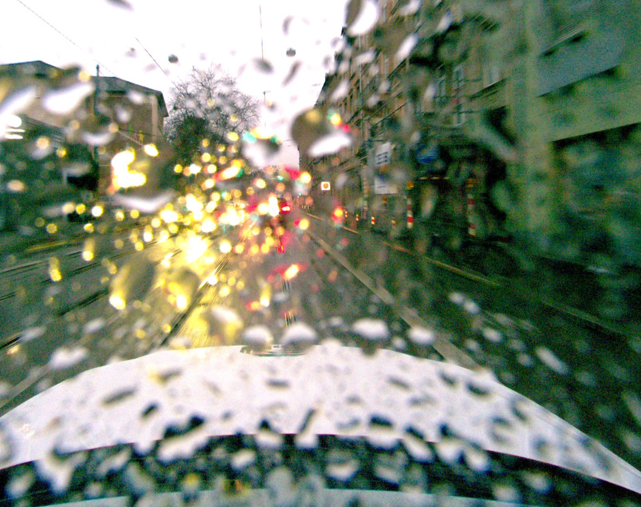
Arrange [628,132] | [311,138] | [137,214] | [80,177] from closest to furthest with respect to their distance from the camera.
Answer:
[628,132], [80,177], [137,214], [311,138]

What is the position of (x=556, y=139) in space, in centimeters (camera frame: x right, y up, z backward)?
(572, 283, -1024)

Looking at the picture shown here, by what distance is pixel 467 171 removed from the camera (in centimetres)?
1358

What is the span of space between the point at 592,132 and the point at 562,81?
4.30 feet

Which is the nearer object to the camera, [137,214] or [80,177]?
[80,177]

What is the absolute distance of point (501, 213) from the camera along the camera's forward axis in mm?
13396

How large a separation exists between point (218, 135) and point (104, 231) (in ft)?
78.0

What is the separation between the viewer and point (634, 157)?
8.52 m

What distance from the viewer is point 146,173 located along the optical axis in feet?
138

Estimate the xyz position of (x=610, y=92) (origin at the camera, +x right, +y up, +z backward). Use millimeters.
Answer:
(5777, 3271, -8425)

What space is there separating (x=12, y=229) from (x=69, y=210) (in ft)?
22.3

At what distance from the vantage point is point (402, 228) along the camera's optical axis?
13650 mm

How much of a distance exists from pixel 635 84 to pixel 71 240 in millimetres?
16789

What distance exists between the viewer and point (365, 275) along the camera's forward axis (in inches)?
317

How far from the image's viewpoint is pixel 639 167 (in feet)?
27.6

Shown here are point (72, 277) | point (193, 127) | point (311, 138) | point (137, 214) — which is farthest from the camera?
point (311, 138)

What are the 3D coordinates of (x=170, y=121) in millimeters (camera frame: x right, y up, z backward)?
(-15462, 13148, -36593)

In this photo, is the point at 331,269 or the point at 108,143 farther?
the point at 108,143

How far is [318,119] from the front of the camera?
5526 centimetres

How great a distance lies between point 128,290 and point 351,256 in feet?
19.4

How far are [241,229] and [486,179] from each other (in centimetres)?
1118

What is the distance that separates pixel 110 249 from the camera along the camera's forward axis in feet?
37.9

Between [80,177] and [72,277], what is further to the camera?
[80,177]
